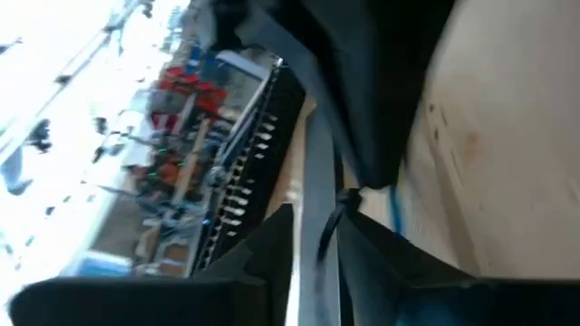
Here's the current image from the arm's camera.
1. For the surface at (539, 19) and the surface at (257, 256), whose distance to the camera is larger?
The surface at (539, 19)
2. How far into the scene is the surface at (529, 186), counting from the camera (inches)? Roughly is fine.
Roughly 5 in
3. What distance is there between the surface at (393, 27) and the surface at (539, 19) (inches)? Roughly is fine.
Roughly 5 in
